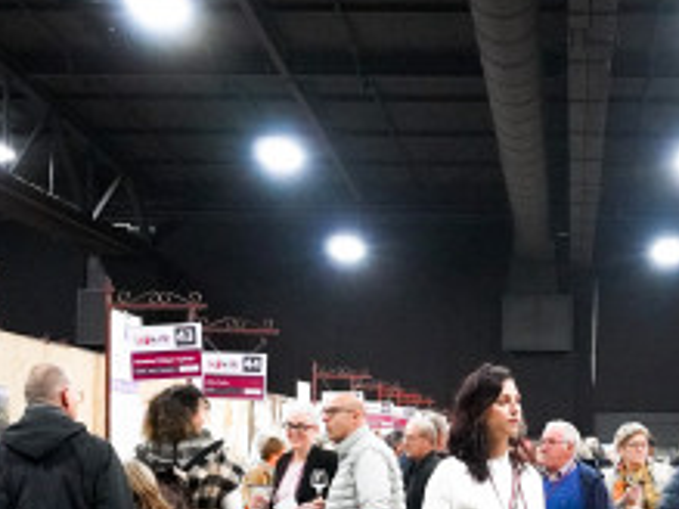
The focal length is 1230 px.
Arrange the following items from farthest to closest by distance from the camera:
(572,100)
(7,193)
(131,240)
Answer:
(131,240)
(7,193)
(572,100)

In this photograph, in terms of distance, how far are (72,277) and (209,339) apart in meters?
2.20

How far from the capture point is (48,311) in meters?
18.5

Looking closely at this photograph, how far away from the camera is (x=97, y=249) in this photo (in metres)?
16.8

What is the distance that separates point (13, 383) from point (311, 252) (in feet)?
35.3

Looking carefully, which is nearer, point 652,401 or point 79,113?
point 79,113

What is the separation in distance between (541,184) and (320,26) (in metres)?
3.35

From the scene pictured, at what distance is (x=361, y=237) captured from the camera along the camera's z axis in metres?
18.7

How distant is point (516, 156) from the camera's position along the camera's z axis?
1201 cm

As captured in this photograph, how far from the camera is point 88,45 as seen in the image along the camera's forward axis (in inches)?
499

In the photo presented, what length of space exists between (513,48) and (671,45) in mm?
2843

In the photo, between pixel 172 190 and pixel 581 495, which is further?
pixel 172 190

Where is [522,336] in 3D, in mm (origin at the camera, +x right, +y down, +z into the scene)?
(2697, 1205, 17952)

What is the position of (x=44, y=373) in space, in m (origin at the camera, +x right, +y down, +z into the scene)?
(-0.98, 0.41, 4.32)

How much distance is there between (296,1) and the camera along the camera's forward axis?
10882 mm

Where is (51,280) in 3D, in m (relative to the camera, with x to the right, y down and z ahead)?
(-4.12, 0.42, 18.62)

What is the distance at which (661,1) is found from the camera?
10.1 metres

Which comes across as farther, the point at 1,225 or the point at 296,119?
the point at 1,225

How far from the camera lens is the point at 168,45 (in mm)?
12009

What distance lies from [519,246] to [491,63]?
27.7 ft

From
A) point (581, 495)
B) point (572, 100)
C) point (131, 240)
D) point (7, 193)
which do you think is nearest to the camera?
point (581, 495)

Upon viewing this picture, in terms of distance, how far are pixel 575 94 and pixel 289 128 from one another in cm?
496

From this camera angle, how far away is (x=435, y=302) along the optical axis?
62.7 ft
